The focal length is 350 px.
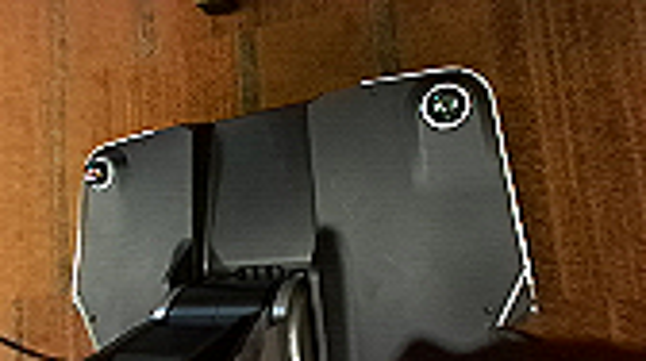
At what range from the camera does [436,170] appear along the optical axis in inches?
15.88

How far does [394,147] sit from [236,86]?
520mm

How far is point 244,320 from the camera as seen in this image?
0.311 m

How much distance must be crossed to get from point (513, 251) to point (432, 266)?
0.279 feet

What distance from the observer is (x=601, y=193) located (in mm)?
604

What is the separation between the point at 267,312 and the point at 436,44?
1.993 feet

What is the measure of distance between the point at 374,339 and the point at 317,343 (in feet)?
0.216

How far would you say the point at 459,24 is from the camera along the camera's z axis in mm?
684

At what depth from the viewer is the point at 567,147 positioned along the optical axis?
2.044ft

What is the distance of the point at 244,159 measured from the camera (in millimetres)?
527

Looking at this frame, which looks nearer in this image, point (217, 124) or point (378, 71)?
point (217, 124)

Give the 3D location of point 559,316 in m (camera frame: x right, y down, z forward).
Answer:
(0.422, 0.244, 0.617)

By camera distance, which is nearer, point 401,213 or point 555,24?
point 401,213

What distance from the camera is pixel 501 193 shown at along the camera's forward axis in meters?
0.381

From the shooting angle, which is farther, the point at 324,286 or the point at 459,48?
the point at 459,48

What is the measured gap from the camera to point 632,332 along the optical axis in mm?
582

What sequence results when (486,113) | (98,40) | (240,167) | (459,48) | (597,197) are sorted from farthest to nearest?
(98,40)
(459,48)
(597,197)
(240,167)
(486,113)

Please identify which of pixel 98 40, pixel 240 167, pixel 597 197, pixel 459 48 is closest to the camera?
pixel 240 167

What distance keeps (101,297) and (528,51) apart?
0.843 m

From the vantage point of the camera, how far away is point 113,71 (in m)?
0.931

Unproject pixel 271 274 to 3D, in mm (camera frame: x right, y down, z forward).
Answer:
(-68, 127, 465)

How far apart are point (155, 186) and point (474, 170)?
0.446 m

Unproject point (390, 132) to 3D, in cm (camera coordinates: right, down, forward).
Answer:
(8.3, -5.9, 42.5)
